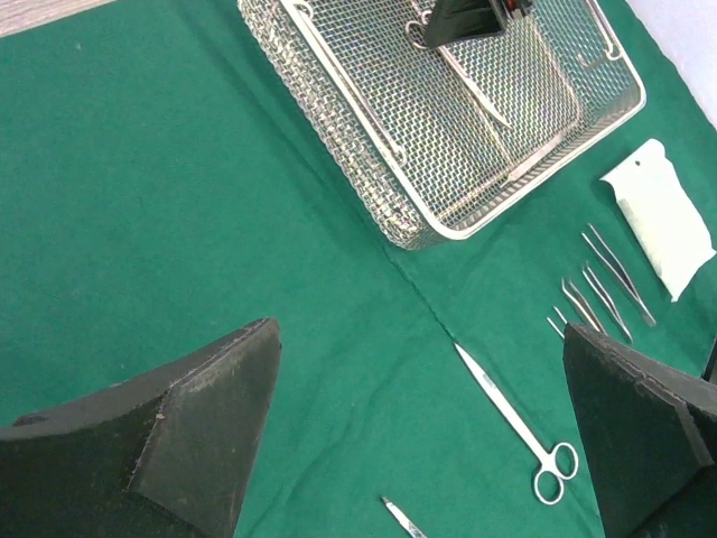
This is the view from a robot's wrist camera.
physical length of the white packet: 15.3 centimeters
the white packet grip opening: 7.3 centimeters
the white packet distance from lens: 53.7 centimeters
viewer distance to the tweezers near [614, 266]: 52.1 centimeters
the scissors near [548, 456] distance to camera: 41.0 centimeters
